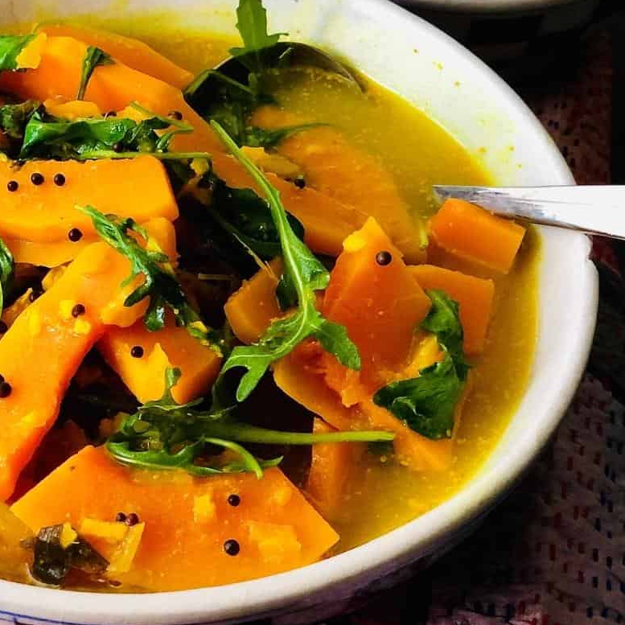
When you look at this picture and think about how far things are from the camera, which would you say is nearer, the bowl of curry near (129, 292) or the metal spoon near (269, 64)?
The bowl of curry
Estimate the physical length of the cooked squash piece near (182, 519) from the picture. Report lengths in centimetres.
Roughly 5.8 cm
Planning a pinch grasp on the green leafy garnish near (204, 436): how wide is it (centimetres)?
Roughly 2.0 cm
How far does the green leafy garnish near (204, 436) lie from the point of view of this shot (centimetres)?
Roughly 32.0 cm
